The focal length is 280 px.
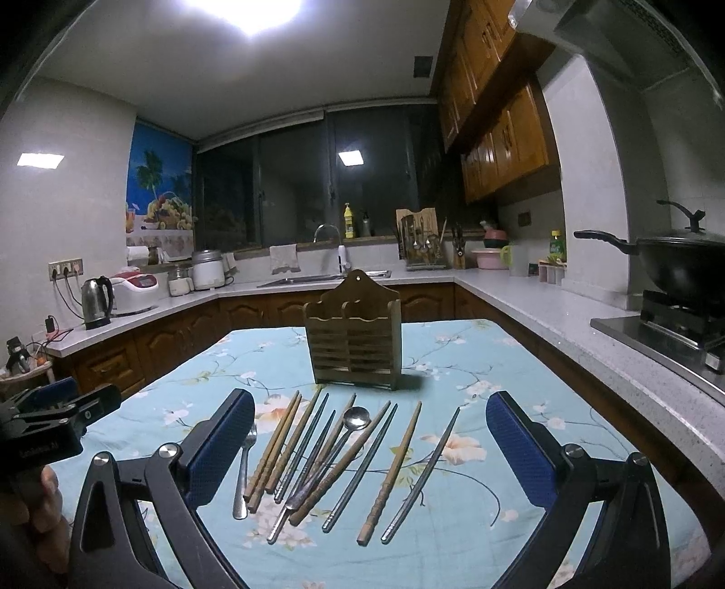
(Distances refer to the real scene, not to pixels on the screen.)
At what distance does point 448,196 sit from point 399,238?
0.63 meters

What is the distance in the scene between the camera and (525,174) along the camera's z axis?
37.26 inches

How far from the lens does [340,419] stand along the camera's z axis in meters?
0.35

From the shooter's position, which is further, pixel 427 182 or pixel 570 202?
pixel 427 182

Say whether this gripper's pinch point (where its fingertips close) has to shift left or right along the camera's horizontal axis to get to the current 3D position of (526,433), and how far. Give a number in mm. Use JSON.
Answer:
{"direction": "right", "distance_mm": 51}

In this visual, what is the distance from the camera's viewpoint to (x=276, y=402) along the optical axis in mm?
405

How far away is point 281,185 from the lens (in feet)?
7.03

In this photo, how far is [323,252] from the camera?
80.40 inches

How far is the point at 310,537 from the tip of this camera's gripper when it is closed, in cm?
16.5

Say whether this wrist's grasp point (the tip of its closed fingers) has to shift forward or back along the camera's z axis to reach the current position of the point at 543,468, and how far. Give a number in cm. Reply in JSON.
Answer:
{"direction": "back", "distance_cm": 7.0}

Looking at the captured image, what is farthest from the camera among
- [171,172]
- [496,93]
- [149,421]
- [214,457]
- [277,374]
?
[171,172]

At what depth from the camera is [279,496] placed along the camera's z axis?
0.715 ft

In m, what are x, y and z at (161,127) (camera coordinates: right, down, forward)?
(-1.800, -1.601, 1.518)

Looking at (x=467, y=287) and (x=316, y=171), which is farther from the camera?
(x=316, y=171)

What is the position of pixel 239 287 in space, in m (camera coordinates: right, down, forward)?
(-0.907, -0.169, 1.811)

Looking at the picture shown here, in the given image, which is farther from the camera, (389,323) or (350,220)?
(350,220)

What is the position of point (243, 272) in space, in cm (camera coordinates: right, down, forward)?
(-103.5, -32.2, 213.5)

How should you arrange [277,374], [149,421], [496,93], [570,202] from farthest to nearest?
1. [496,93]
2. [570,202]
3. [277,374]
4. [149,421]

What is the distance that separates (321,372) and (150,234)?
210.8 cm

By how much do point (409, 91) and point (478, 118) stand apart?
0.98m

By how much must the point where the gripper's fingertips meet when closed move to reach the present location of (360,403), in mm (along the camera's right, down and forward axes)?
(-12, 99, 263)

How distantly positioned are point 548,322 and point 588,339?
0.406ft

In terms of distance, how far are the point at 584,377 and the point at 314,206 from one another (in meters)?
2.18

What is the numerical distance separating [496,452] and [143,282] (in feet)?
5.14

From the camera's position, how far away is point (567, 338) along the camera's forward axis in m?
0.40

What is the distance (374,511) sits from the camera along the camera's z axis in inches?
7.91

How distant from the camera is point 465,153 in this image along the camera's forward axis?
1719 millimetres
